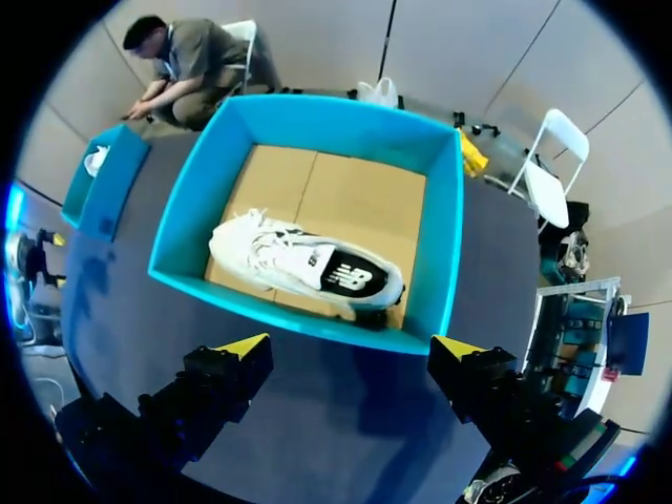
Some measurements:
Depth-wise, how much farther is the spot at (490, 270) than the spot at (368, 338)? (in mm) Roughly is fine.
Answer: 158 mm
I'm checking: the spot at (335, 297) further than 500 mm from the camera? (Y/N)
Answer: N
Roughly how far is the spot at (368, 338) from the spot at (456, 327) in the actual scene? (in mm) Roughly is fine.
Answer: 221 mm
Give the depth of the spot at (456, 327) relative to the camera. (in mm) Roughly is fine.
Answer: 346 mm
how far is it the spot at (335, 297) to the spot at (490, 270)
(in mm) Roughly is fine.
Answer: 314 mm
At what distance from the camera does the spot at (419, 433) appear? (in mm) Roughly is fine.
Answer: 305 mm
How far are the spot at (212, 242) and the spot at (419, 433) from each other? (in mm) Roughly is fine.
Answer: 488 mm
The spot at (202, 183): more than 400 mm from the lens or not? (Y/N)
Answer: N
